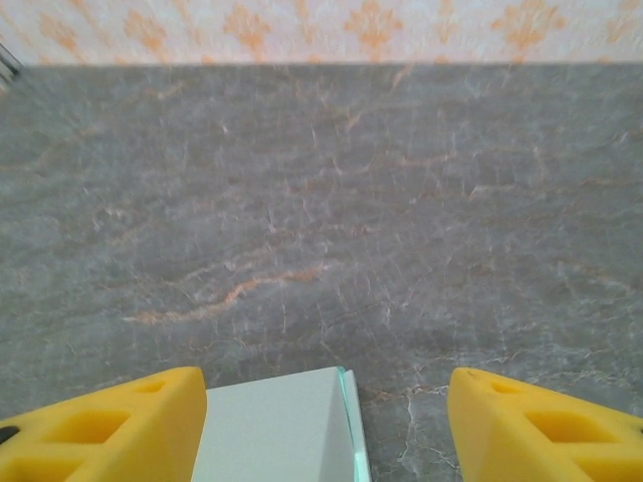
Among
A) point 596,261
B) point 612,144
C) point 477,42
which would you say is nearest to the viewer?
point 596,261

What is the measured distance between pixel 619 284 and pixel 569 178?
0.092 m

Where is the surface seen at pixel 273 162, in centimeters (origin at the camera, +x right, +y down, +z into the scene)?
(-5.1, -7.4, 38.3)

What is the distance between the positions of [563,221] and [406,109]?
0.173 meters

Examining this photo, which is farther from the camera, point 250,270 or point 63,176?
point 63,176

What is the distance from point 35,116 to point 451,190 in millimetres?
527

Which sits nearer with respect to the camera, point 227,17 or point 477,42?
point 477,42

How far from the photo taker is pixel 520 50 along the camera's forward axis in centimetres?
37.2

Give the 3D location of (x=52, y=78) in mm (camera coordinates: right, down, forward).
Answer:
(-379, -221, 540)

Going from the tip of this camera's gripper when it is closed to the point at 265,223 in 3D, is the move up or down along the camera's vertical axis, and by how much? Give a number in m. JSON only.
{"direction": "up", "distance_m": 0.048}

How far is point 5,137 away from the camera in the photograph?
0.498 meters

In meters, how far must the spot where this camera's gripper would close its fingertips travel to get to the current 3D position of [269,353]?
0.212

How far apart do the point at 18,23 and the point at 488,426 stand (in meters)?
0.712

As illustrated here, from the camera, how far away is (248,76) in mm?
452

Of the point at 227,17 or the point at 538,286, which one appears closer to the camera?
the point at 538,286

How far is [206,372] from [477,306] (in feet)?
0.679

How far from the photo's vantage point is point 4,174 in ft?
1.517

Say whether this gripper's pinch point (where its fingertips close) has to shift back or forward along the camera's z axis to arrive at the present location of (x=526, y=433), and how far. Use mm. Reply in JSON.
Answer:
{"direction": "back", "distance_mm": 31}

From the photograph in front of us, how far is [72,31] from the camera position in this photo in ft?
1.670

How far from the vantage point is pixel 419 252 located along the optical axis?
0.308 meters

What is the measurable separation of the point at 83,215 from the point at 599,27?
517 millimetres

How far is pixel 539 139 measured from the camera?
0.334 metres

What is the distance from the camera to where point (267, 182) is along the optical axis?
37.3 cm

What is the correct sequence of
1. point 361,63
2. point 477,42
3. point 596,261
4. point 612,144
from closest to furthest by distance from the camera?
point 596,261 → point 612,144 → point 477,42 → point 361,63

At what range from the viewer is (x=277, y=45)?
0.442m

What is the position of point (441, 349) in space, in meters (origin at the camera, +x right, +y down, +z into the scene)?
(0.080, 0.078, 0.271)

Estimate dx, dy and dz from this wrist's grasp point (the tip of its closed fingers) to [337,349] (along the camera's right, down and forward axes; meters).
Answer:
(0.008, 0.047, 0.193)
